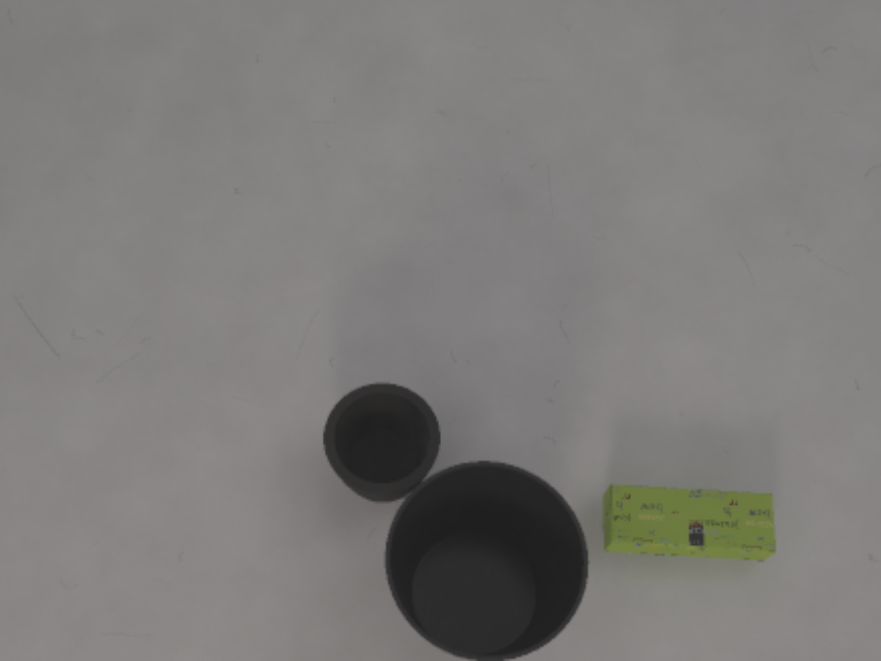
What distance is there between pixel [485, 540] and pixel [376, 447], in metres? Around 0.071 meters
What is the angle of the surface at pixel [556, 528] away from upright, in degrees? Around 7°
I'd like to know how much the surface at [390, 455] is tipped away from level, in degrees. Around 0°
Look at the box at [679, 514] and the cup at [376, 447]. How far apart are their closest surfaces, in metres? Around 0.084 meters
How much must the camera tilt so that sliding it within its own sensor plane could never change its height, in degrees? Around 26°
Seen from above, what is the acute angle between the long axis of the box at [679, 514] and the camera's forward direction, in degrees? Around 88°
